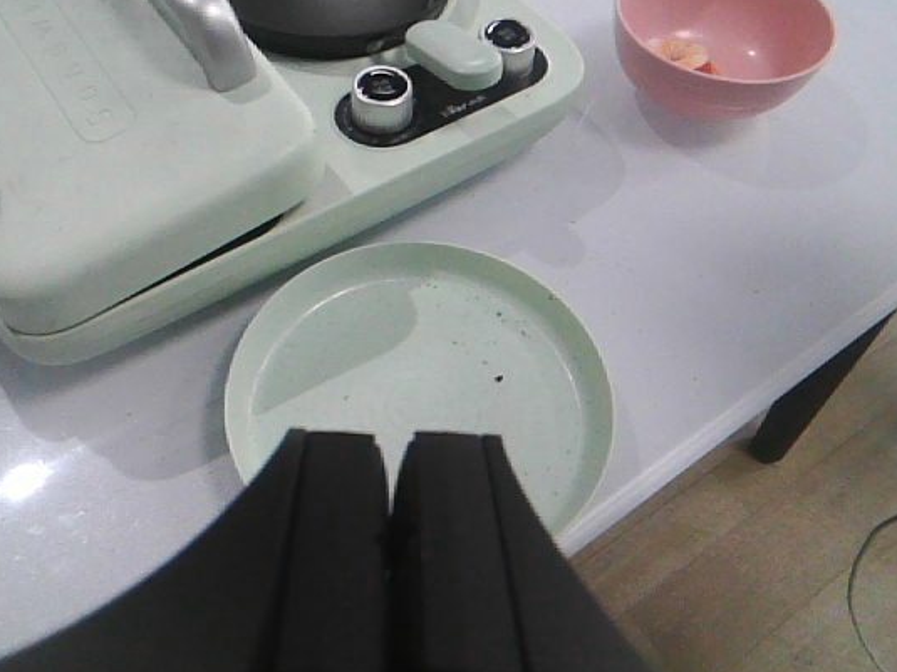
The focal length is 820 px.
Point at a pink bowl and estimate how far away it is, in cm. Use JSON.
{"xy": [765, 31], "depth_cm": 55.2}
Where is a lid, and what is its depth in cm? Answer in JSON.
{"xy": [82, 165], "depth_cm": 36.3}
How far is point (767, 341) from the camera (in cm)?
44.1
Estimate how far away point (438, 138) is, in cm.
43.8
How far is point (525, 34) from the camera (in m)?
0.461
